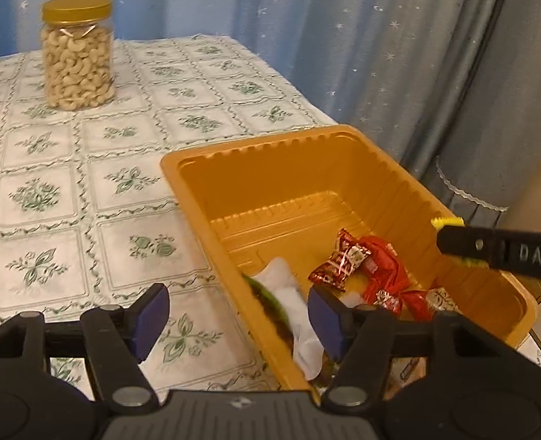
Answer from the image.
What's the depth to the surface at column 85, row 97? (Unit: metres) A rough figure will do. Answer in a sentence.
That's 0.40 m.
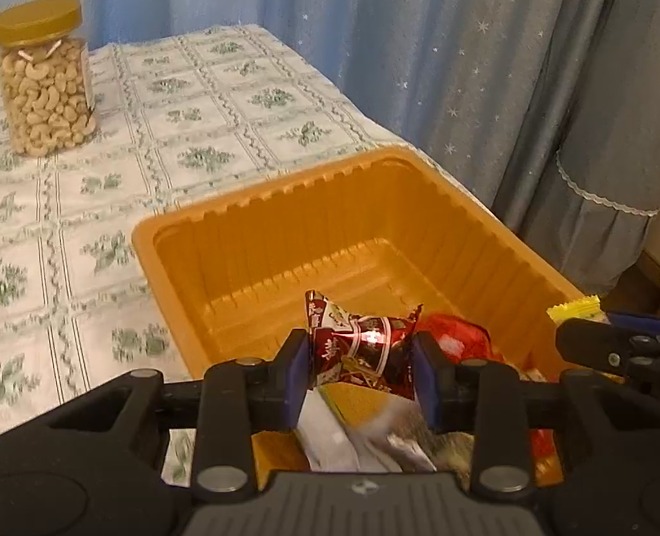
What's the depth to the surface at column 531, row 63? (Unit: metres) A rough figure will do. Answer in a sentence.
That's 1.06 m.
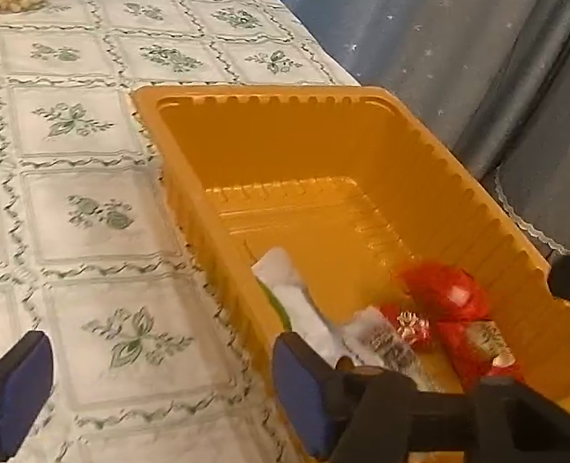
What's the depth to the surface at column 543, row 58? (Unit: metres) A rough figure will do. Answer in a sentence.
That's 1.23 m.
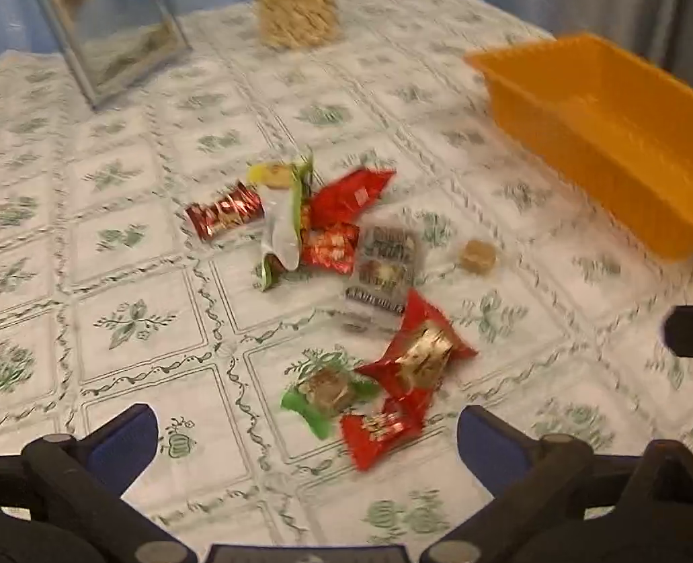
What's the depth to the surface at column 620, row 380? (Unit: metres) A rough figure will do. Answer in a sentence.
That's 0.26 m.
